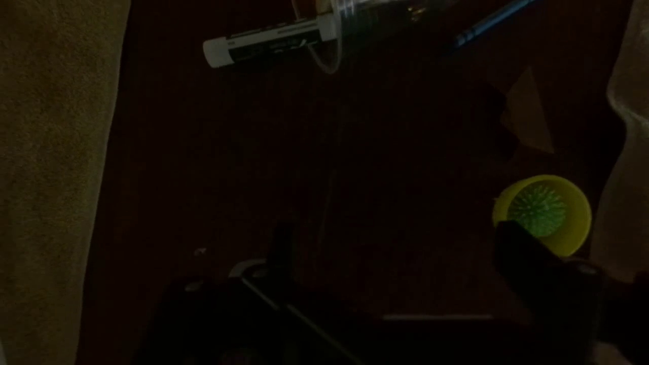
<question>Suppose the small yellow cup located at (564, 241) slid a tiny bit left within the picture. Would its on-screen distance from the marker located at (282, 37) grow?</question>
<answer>no</answer>
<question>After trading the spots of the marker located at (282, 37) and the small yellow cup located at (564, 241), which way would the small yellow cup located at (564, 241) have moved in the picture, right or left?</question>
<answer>left</answer>
